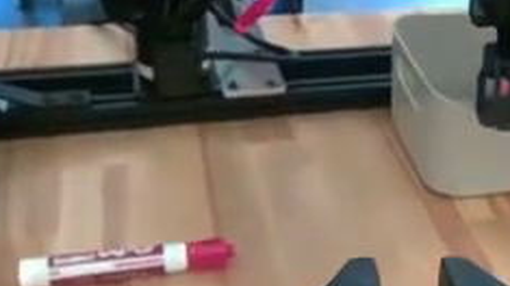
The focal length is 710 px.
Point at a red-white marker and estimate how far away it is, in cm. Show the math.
Pixel: (90, 267)
Edges: (18, 275), (234, 253)
Size in pixels = sqrt((234 - 18)^2 + (275 - 253)^2) = 217 px
Actual size: about 12.1 cm
Depth = focal length * actual size / size in pixels = 710 * 12.1 / 217 = 39.6 cm
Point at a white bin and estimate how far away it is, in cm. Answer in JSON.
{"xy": [472, 159], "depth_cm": 48.1}
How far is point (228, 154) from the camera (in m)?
0.527
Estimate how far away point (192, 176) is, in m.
0.505
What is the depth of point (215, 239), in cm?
45.4
